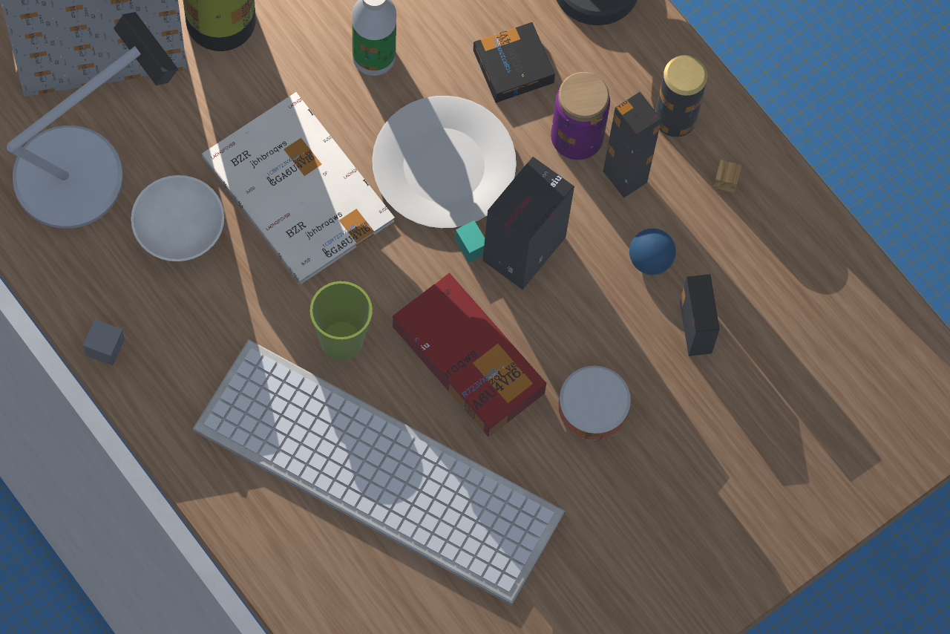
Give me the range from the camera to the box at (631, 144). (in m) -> Roughly 3.60 m from the viewpoint.
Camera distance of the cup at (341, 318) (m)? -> 3.66 m, roughly.
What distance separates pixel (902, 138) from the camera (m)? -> Roughly 4.71 m.
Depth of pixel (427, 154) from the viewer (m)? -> Maybe 3.75 m.
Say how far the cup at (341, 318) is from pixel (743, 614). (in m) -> They're about 0.60 m apart.
